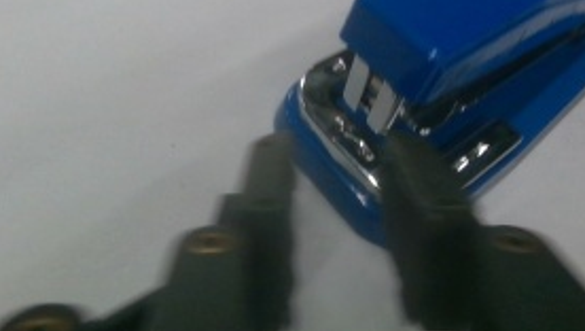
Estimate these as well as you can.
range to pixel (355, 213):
12.0cm
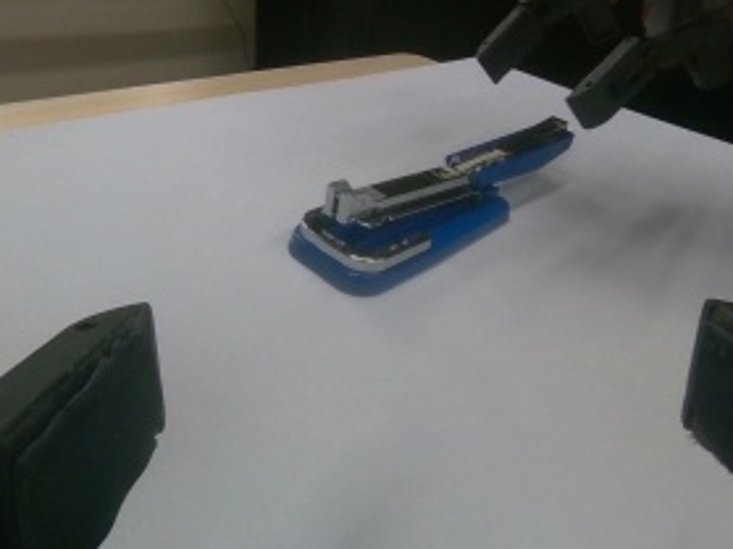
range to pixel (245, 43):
168.9cm
